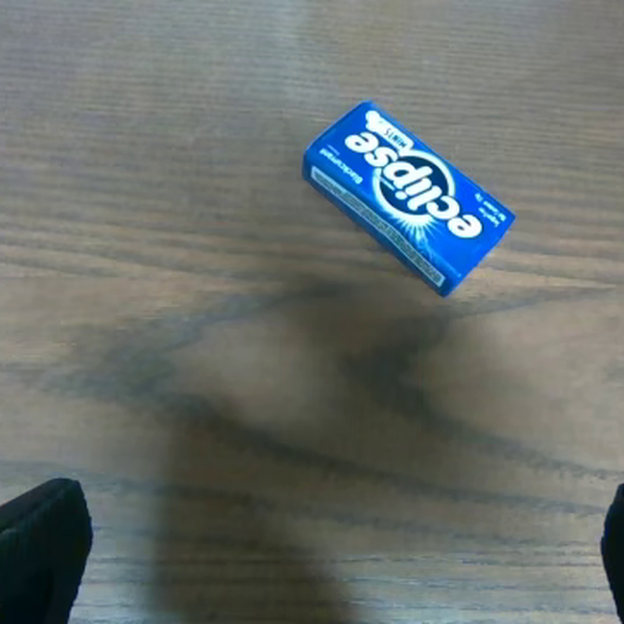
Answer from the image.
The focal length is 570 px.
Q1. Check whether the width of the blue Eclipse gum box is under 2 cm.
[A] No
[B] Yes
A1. A

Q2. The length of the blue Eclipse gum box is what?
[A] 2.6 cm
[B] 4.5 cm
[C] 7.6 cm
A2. C

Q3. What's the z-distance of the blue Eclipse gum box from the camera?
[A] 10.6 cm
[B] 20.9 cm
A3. B

